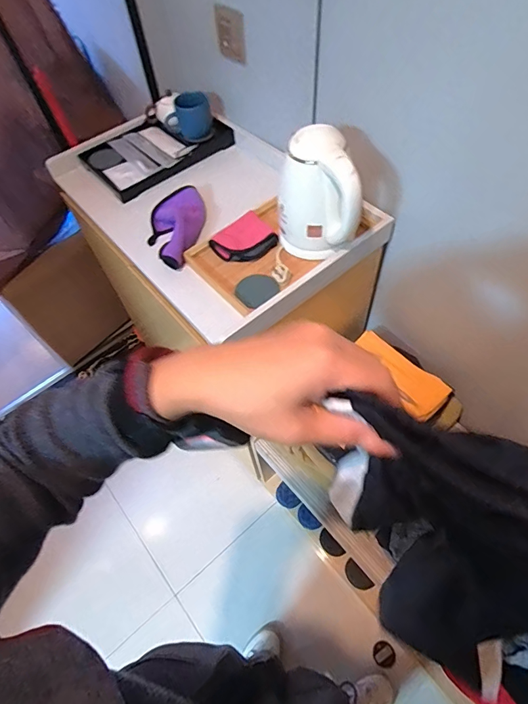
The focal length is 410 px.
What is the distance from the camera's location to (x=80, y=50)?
1.188 meters

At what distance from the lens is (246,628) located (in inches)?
45.88

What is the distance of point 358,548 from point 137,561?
2.387ft

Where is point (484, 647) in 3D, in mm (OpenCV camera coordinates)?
(345, 464, 636)

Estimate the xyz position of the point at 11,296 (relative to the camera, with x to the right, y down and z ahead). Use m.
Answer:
(-0.870, -0.191, 1.396)

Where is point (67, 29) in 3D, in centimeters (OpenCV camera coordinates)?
(-54.2, -89.1, 112.1)

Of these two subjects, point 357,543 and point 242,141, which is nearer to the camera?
point 357,543

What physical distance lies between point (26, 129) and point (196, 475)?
114.4 cm

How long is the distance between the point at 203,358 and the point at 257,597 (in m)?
1.184

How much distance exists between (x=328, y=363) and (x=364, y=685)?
1.180 metres

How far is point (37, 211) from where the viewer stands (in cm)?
133.1

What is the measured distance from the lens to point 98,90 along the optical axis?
1241 millimetres

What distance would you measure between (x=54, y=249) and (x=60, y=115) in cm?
42.0

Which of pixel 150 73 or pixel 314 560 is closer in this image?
pixel 150 73

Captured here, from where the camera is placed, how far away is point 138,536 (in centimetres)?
129.2

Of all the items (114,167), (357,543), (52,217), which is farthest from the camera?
(52,217)

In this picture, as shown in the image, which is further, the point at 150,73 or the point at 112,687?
the point at 150,73

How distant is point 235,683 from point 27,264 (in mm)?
1410

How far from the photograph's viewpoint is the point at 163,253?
801mm

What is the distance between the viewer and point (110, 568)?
122.8 cm

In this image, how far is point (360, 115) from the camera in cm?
76.1

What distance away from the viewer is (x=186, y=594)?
1222 millimetres

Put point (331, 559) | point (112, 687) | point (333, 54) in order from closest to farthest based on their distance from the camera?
point (112, 687), point (333, 54), point (331, 559)
